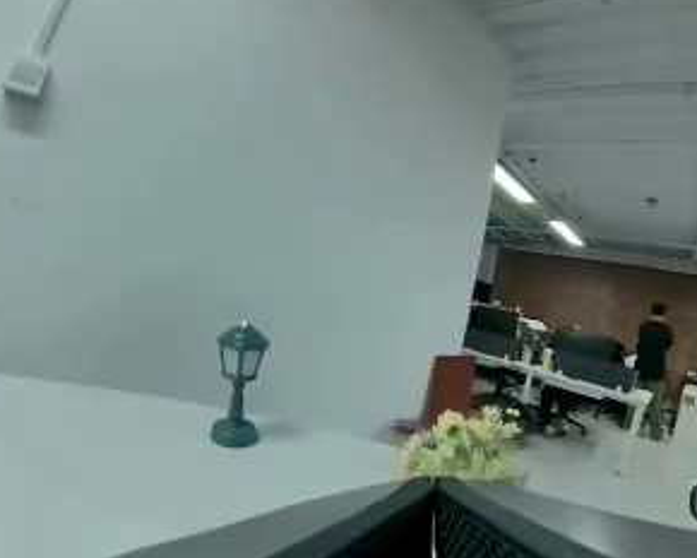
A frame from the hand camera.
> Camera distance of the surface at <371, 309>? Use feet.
The surface at <371, 309> appears at a camera distance of 4.8 feet.
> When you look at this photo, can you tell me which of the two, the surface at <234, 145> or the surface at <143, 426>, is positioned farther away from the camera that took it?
Of the surface at <234, 145> and the surface at <143, 426>, the one farther from the camera is the surface at <234, 145>.
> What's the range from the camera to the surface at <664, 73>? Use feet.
The picture puts the surface at <664, 73> at a depth of 5.0 feet.
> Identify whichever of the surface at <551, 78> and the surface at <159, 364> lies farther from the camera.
Of the surface at <551, 78> and the surface at <159, 364>, the camera is farther from the surface at <551, 78>.
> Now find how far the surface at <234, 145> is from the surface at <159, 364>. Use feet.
The distance from the surface at <159, 364> to the surface at <234, 145> is 2.1 feet.
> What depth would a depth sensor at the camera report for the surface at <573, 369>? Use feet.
The range from the camera to the surface at <573, 369> is 9.8 feet.
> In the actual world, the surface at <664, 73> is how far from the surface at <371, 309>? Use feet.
The distance separating the surface at <664, 73> and the surface at <371, 309> is roughly 7.4 feet.
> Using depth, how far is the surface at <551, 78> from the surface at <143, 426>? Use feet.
The direct distance between the surface at <551, 78> and the surface at <143, 426> works out to 9.1 feet.
